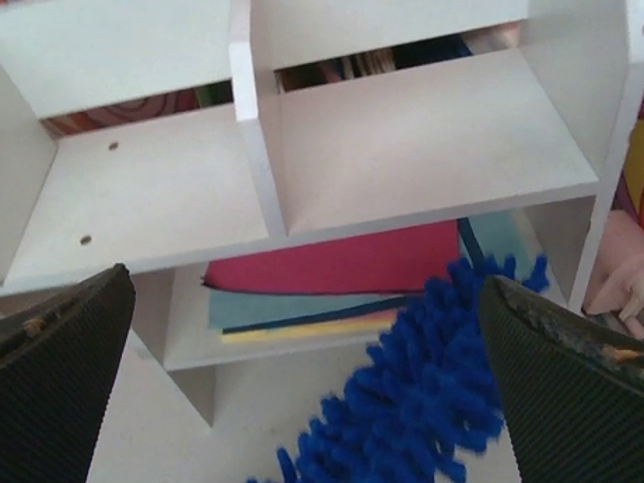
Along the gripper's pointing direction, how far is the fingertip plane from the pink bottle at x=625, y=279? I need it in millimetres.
That'd be 194 mm.
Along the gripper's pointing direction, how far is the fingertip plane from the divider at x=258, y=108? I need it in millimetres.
That'd be 129 mm.
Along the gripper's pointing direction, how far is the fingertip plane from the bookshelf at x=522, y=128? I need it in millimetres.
That'd be 190 mm.
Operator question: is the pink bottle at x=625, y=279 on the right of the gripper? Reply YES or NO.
YES
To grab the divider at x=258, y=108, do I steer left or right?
Going by the photo, left.
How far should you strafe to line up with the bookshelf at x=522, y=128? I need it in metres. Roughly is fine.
Roughly 0.14 m to the right for the bookshelf at x=522, y=128.
